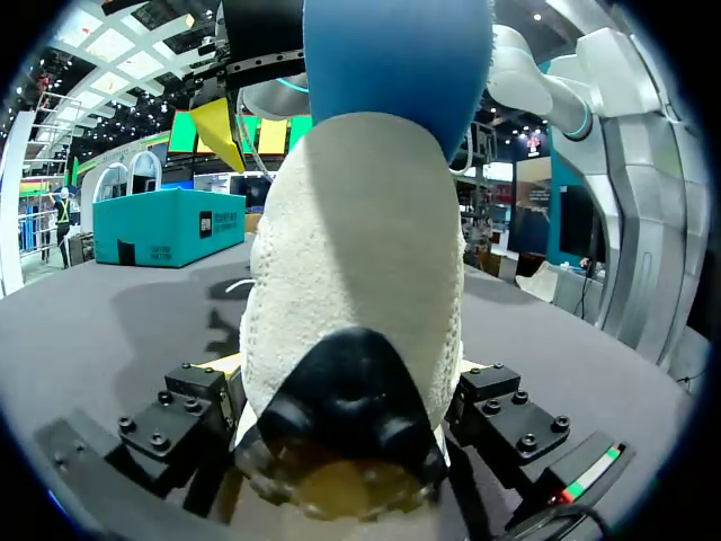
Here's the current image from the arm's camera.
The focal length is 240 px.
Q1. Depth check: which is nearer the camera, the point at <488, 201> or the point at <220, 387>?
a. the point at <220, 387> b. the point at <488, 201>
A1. a. the point at <220, 387>

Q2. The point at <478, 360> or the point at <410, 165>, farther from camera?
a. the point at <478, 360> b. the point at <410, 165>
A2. a. the point at <478, 360>

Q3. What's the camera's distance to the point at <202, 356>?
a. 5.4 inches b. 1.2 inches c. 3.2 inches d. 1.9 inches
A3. a. 5.4 inches

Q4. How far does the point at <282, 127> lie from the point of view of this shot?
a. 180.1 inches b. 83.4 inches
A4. a. 180.1 inches

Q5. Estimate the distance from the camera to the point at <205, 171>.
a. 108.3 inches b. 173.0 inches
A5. b. 173.0 inches

